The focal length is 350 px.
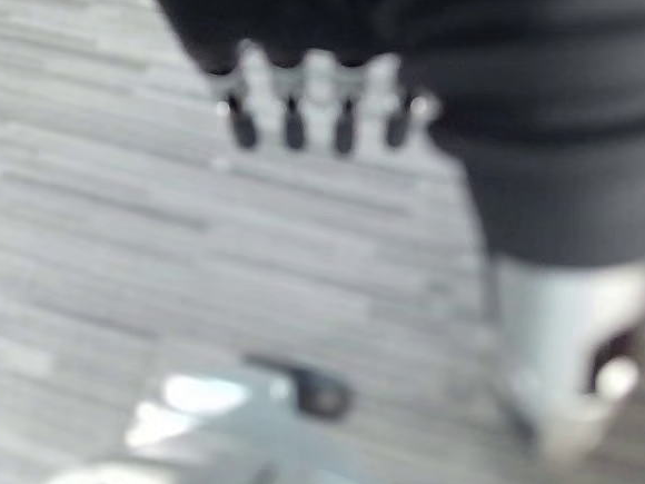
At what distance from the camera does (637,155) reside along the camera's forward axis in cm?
12.5

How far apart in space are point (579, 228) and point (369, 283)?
459 millimetres

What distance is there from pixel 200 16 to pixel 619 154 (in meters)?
0.144

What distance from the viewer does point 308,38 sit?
0.096m

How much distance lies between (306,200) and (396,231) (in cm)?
17.6

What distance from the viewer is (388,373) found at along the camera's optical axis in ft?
1.825

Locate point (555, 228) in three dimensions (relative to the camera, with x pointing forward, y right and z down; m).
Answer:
(0.155, 0.105, -0.006)

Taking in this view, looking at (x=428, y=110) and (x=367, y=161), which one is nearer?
(x=428, y=110)

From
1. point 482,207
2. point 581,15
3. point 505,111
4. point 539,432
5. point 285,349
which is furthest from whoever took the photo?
point 285,349

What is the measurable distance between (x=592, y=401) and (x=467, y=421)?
14.20 inches

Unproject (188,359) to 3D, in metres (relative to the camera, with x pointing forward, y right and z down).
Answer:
(0.566, -0.218, 0.193)

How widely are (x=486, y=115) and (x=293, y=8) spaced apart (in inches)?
3.10

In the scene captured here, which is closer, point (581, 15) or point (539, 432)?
point (581, 15)

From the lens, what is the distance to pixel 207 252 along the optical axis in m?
0.632

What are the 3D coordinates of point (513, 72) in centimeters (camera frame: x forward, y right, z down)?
(11.1, 6.0, -5.3)

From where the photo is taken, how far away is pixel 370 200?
0.646m

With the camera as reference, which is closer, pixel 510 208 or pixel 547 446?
pixel 510 208

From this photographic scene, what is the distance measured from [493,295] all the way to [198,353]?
49.5cm

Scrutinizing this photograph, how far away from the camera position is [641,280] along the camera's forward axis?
0.179m

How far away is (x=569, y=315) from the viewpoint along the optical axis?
7.38 inches

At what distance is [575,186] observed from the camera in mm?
134

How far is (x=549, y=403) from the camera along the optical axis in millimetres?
233

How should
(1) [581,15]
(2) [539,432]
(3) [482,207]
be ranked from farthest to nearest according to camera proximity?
(2) [539,432], (3) [482,207], (1) [581,15]
